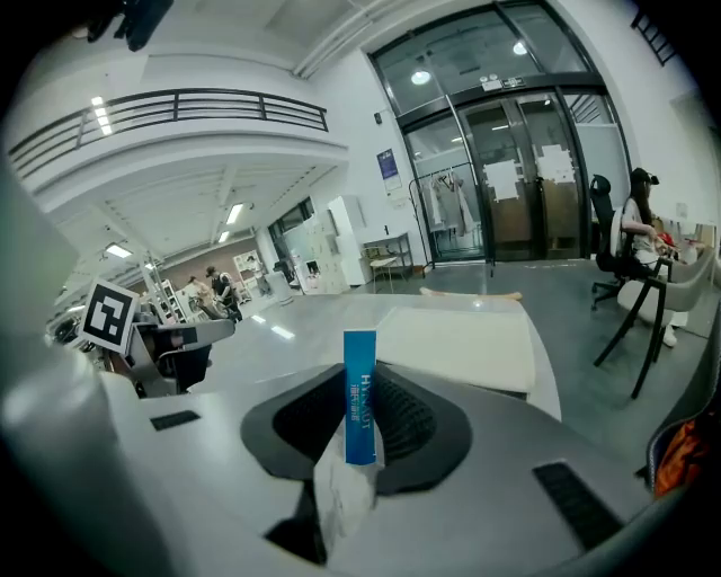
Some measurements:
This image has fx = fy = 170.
Prompt: Depth reading at pixel 462,283?
Response: approximately 6.6 feet

Prompt: If you measured from the camera, would pixel 279,228 or pixel 383,178 be closer?
Response: pixel 383,178

Prompt: What distance separates pixel 441,289 from the camera?
Response: approximately 6.7 feet

Prompt: For this image, determine the depth of pixel 456,196.
Response: approximately 5.9 feet

